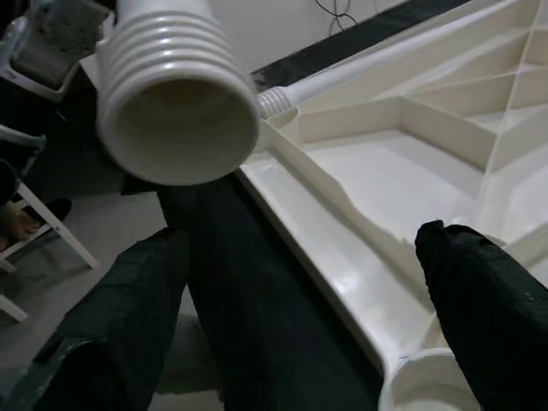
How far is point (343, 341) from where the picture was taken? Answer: 18.2 cm
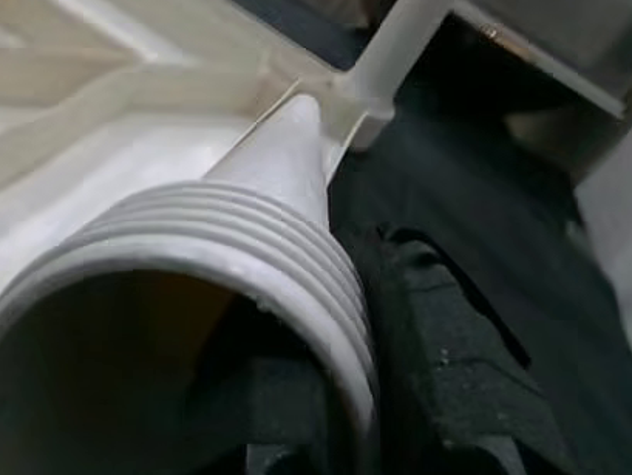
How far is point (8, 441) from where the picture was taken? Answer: 7.1 cm
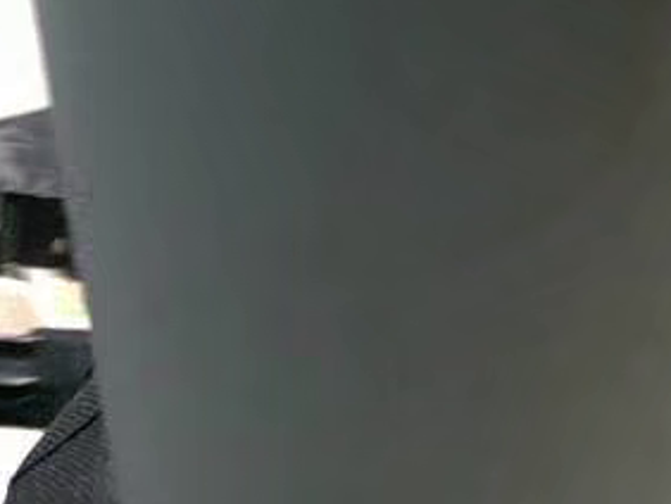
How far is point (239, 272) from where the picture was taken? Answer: 5.5 cm
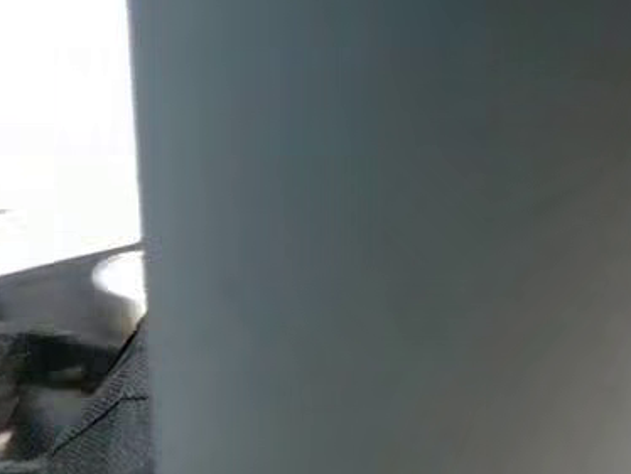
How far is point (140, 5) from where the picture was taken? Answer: 5.3 cm
